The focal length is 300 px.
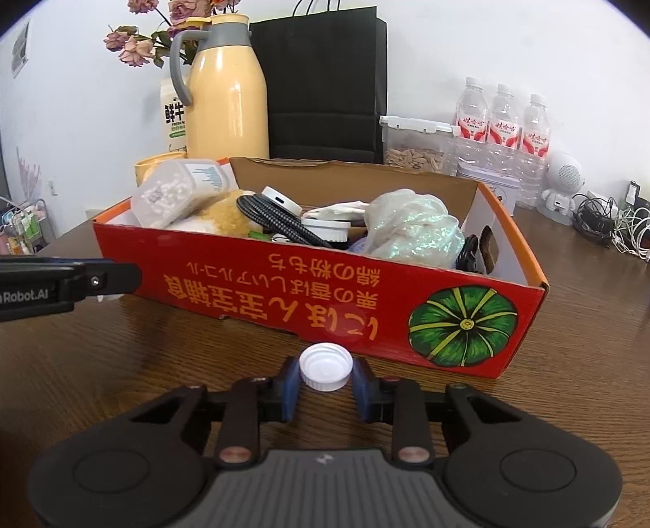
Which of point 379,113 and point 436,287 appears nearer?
point 436,287

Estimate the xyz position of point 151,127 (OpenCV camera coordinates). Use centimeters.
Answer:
(-51.2, -41.9, 73.3)

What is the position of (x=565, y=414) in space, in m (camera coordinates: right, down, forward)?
(0.151, 0.089, 0.128)

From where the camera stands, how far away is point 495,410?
0.07 meters

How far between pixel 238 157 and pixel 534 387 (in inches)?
16.04

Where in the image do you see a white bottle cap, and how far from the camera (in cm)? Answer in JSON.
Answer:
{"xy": [325, 365], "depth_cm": 15.7}

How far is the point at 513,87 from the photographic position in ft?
1.39

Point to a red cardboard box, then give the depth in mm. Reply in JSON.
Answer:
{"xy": [285, 285], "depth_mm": 168}

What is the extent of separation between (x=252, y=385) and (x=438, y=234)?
0.402ft

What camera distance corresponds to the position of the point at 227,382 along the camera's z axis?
0.522 feet

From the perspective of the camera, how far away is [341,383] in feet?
0.49

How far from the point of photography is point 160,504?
3.3 cm

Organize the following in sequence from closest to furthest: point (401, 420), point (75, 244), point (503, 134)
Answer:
point (401, 420)
point (75, 244)
point (503, 134)

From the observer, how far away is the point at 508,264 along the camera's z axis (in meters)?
0.18

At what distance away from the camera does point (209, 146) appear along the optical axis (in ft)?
1.36

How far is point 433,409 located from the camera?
8.3 centimetres

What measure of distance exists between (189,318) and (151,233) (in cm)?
7.0

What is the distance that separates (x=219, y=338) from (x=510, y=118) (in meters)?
0.57

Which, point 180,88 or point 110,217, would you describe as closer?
point 110,217
